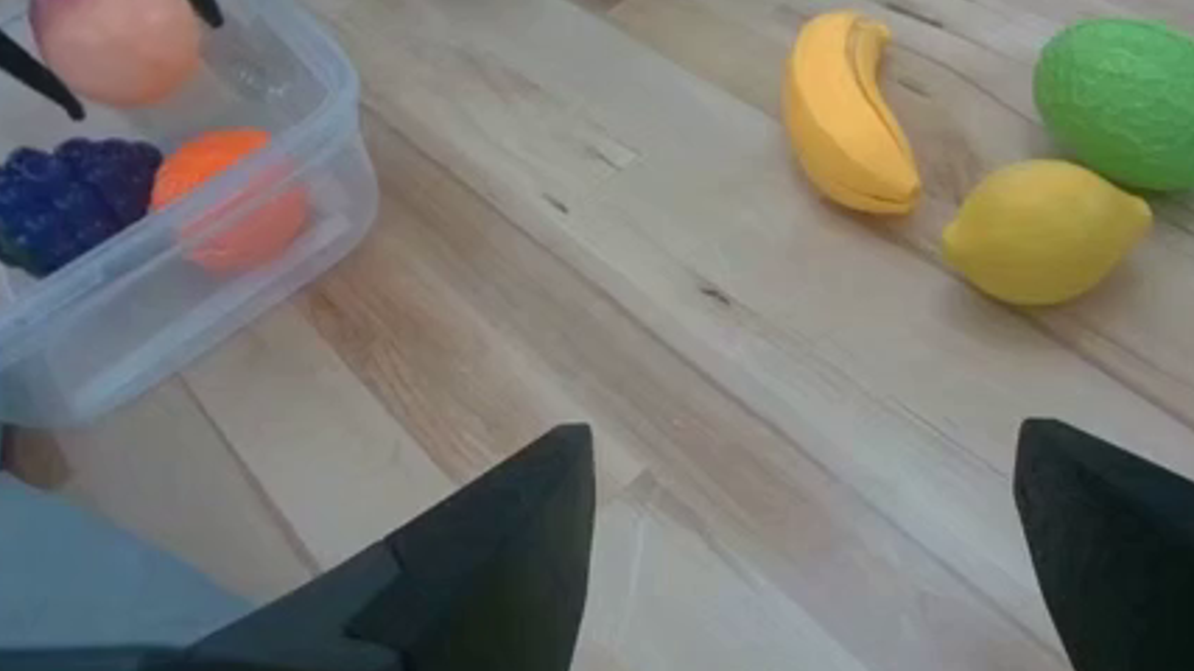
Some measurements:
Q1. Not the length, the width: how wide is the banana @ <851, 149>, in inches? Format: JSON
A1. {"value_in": 1.3}

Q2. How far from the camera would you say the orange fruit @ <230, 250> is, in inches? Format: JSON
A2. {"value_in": 11.6}

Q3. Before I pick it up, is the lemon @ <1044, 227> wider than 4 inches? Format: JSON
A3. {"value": false}

